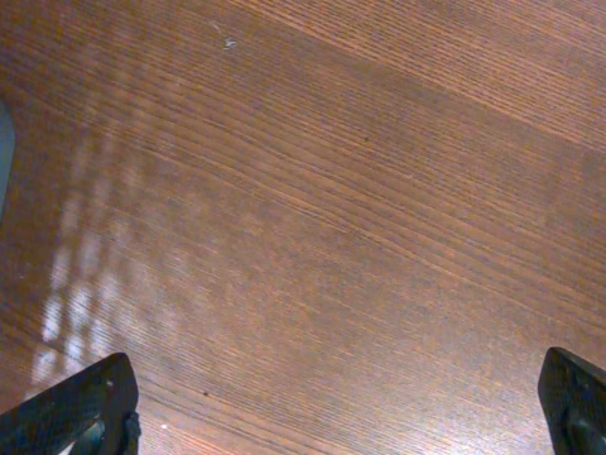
### What is the distance between the camera and the spot at <301, 183> in centimetres?
26

### What distance separates the spot at <311, 321> from the spot at <301, 183> in centimetres?
9

### Which is at a greater distance from the camera, the spot at <441, 210> or the spot at <41, 186>?
spot at <41, 186>

### From the spot at <441, 210>, how far is the spot at <41, 186> in centimetres?
26

### How much distance lies between the spot at <124, 264> and the spot at <344, 317>, point to point in centimetres?
15

### So how far away from us is the spot at <344, 317> in this picture in centimetres?
26

